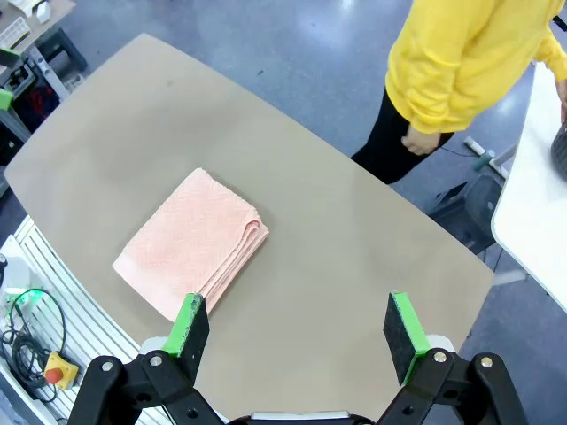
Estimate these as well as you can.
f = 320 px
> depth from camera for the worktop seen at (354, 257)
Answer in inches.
25.5 in.
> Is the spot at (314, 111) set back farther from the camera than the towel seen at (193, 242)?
Yes.
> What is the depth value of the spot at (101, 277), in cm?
60.2 cm.
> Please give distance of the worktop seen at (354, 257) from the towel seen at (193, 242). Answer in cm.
32.2 cm.
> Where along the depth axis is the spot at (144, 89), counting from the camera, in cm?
74.5 cm.
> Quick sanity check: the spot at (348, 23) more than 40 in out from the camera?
Yes.
